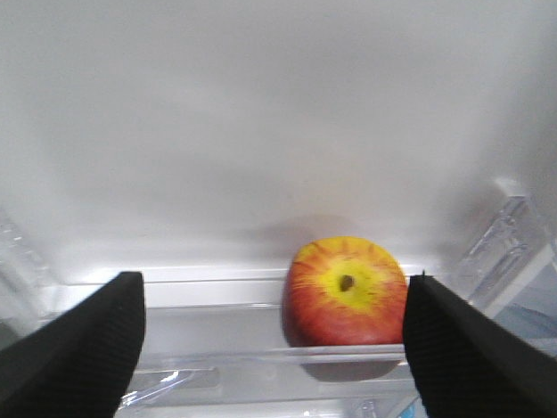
**Let me know the depth of the apple at (344, 294). Give it in inches. Digits only.**
8.7

**Let me know the depth of the surface at (201, 25). Give it in inches. Digits only.**
6.6

**Let me know the depth of the surface at (65, 171). Give it in inches. Digits only.**
8.6

**Let me know the depth of the surface at (426, 256). Give it in inches. Digits only.**
11.6

**Let me know the depth of the surface at (477, 123). Give it in inches. Digits only.**
8.3

**Let me know the depth of the surface at (297, 19). Give it in inches. Digits only.**
6.6

**What's the camera depth reading for the surface at (137, 83) (inches)? Digits only.**
7.2

**Estimate the distance from the camera to the surface at (226, 84). Give it in inches. Digits only.**
7.3

